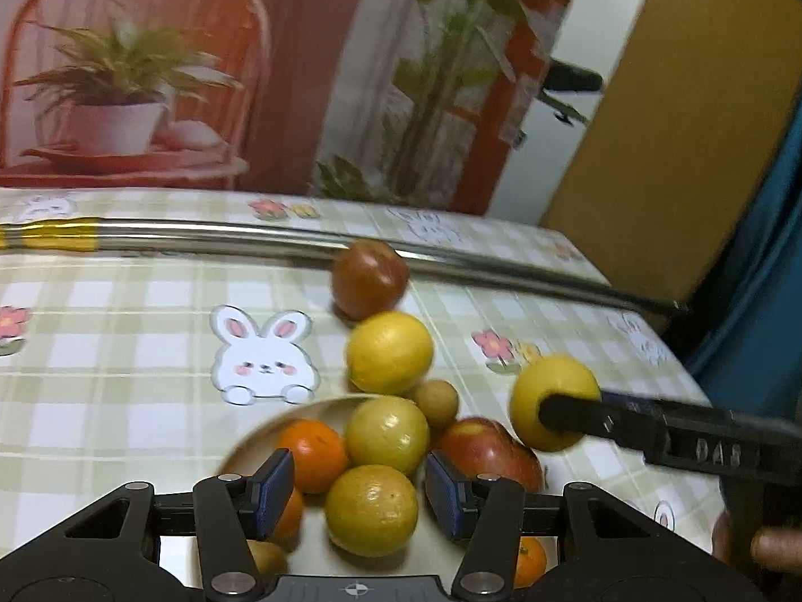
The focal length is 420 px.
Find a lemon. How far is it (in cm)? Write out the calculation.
Position in the image: (389, 351)
Endpoints: (345, 347), (433, 357)
Size in pixels = √((433 − 345)² + (357 − 347)²) = 89 px
Actual size ≈ 5.6 cm
Distance = focal length × actual size ÷ size in pixels = 420 × 5.6 ÷ 89 = 26.4 cm
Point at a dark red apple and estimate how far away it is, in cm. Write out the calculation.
Position in the image: (368, 279)
Endpoints: (330, 281), (408, 281)
Size in pixels = 408 − 330 = 78 px
Actual size ≈ 5.8 cm
Distance = focal length × actual size ÷ size in pixels = 420 × 5.8 ÷ 78 = 31.2 cm
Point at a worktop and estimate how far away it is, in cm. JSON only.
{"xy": [83, 407], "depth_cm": 21.3}
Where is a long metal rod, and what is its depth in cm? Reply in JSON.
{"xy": [230, 238], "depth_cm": 34.0}
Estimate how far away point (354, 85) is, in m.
0.561
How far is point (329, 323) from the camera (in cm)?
32.6
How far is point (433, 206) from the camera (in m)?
0.773
